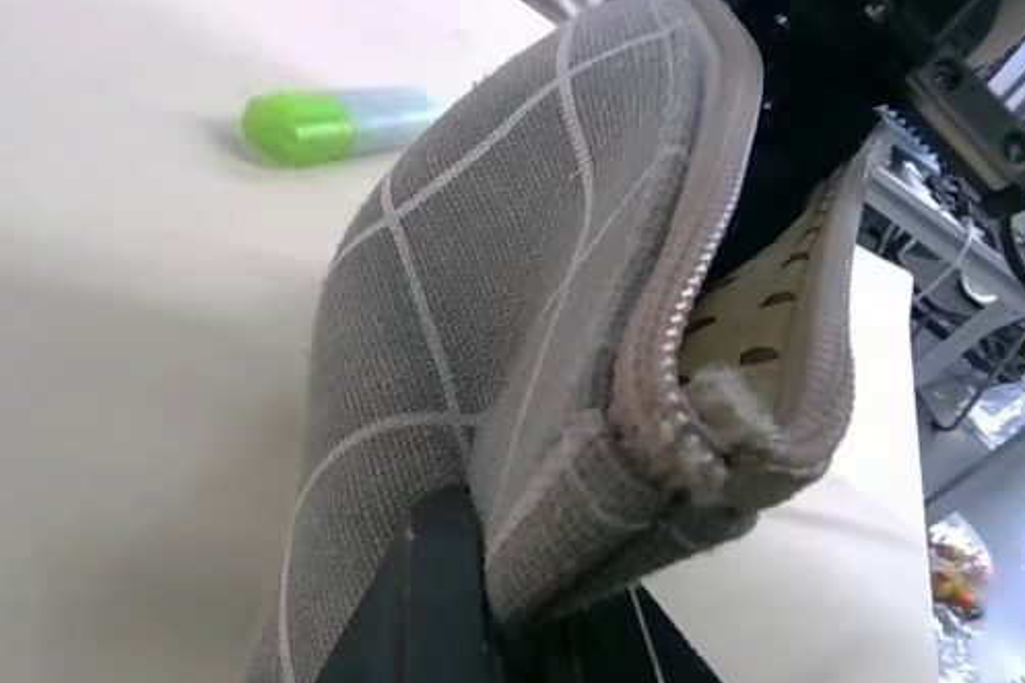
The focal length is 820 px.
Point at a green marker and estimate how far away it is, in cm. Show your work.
Location: (333, 120)
Opposite edges: (341, 89), (344, 159)
Apparent span = sqrt((344 - 341)^2 + (159 - 89)^2) = 70 px
Physical span: about 2.8 cm
Depth = focal length * physical span / apparent span = 820 * 2.8 / 70 = 32.8 cm
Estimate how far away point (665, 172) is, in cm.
8.1
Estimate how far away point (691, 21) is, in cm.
10.5
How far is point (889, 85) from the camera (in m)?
0.142
